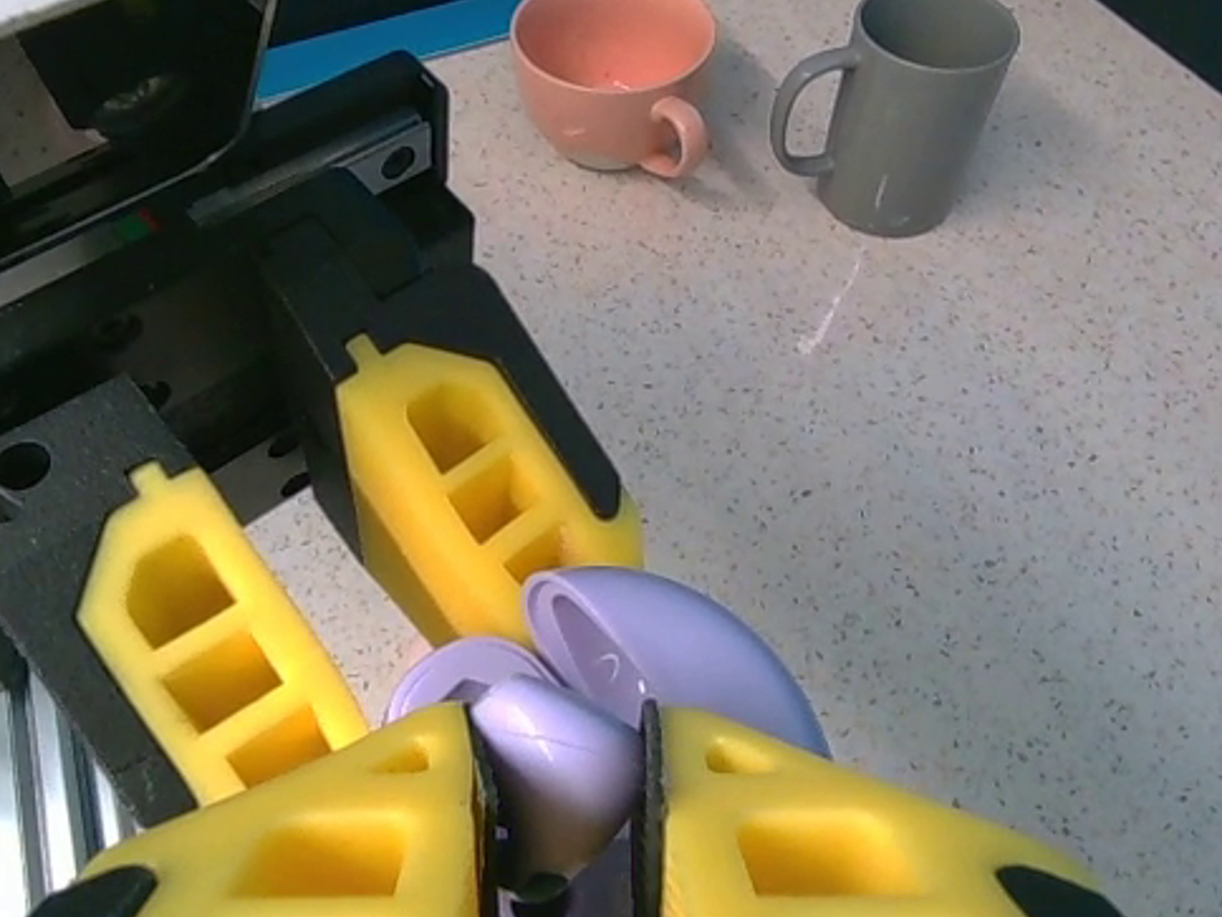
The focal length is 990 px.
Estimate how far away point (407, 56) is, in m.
0.148
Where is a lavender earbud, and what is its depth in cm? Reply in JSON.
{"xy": [556, 749], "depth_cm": 8.1}
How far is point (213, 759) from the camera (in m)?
0.105
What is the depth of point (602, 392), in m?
0.501
